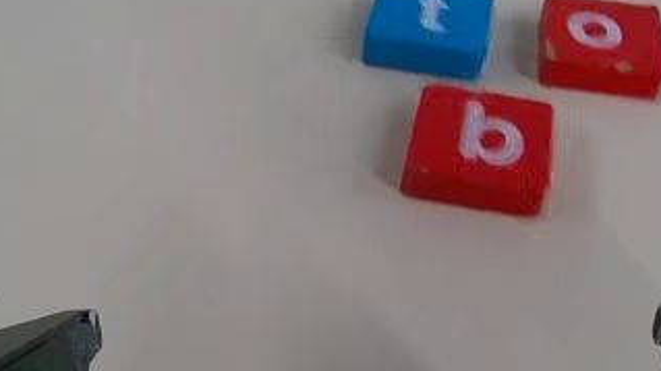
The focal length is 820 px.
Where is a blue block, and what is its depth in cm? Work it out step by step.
Pixel: (427, 27)
Endpoints: (369, 17), (490, 36)
Apparent size = √((490 - 369)² + (36 - 17)²) = 122 px
Real size ≈ 3.0 cm
Distance from the camera = focal length × real size / apparent size = 820 × 3.0 / 122 = 20.2 cm
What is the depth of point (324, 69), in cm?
21.1
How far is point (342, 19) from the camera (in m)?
0.223
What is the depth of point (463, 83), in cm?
20.6
